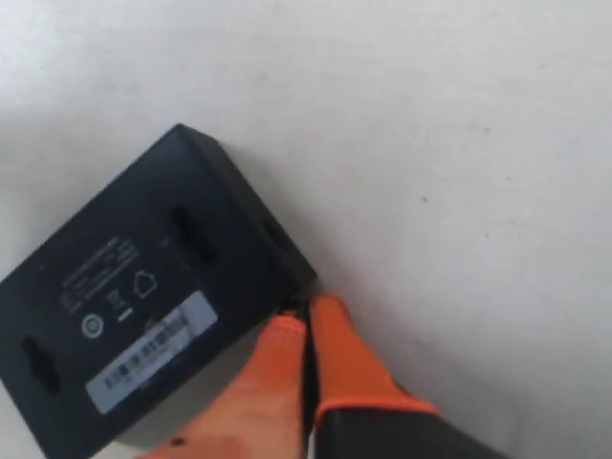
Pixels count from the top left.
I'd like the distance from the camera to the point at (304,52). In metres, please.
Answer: 0.134
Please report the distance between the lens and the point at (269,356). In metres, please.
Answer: 0.088
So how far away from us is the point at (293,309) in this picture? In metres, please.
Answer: 0.109
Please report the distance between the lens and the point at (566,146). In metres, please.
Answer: 0.118
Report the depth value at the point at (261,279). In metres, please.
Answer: 0.109
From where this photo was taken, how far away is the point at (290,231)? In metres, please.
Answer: 0.133
